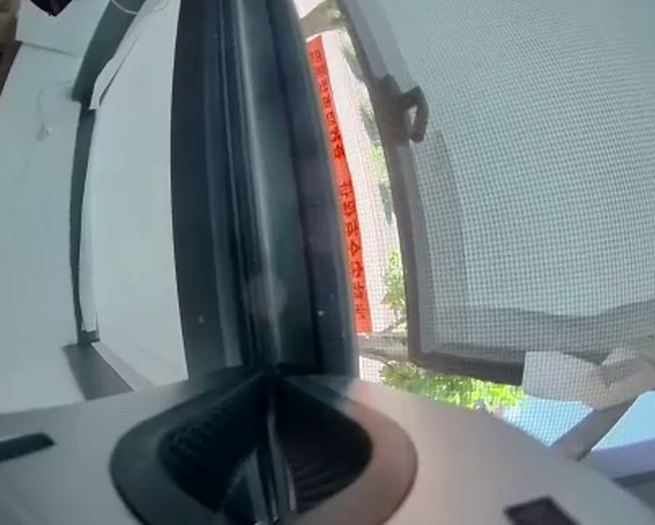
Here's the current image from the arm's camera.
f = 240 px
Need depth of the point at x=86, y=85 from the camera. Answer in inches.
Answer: Looks like 17.8in.
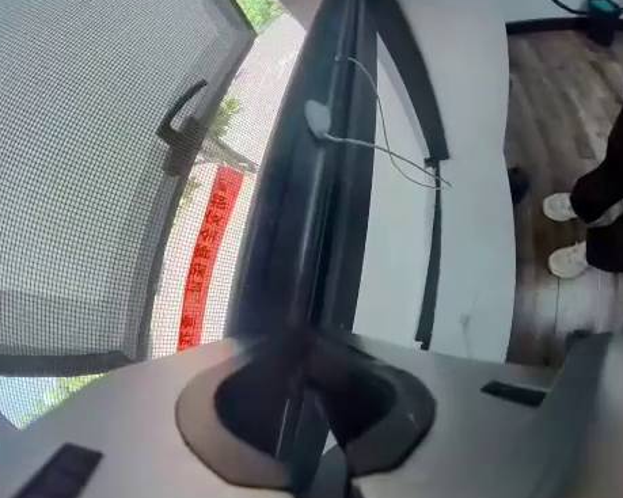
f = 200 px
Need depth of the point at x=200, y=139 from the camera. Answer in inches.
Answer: Looks like 12.7in.
